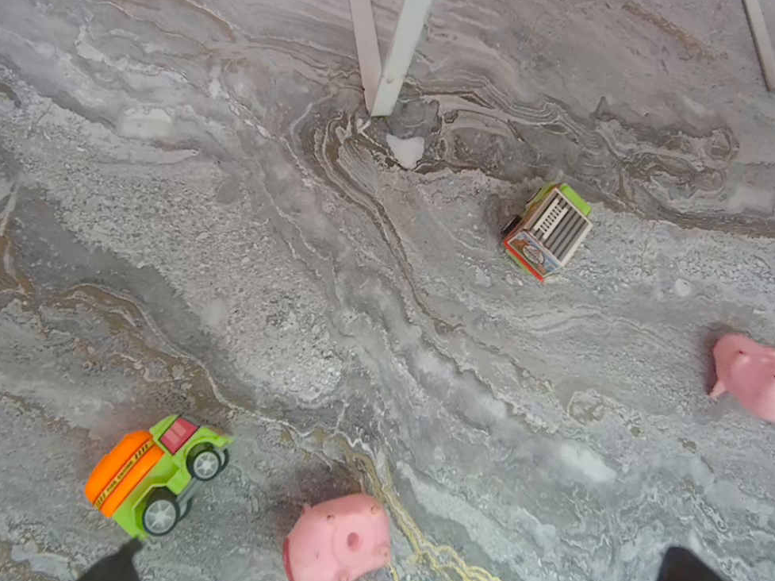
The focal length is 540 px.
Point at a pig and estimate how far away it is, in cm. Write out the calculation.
Position in the image: (754, 372)
Edge pixels: (745, 407), (770, 347)
Apparent span = √((770 - 745)² + (407 - 347)²) = 65 px
Actual span ≈ 3.3 cm
Depth = focal length · actual span / apparent span = 540 · 3.3 / 65 = 27.4 cm
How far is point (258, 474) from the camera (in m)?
0.237
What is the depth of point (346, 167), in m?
0.278
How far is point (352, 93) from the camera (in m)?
0.288
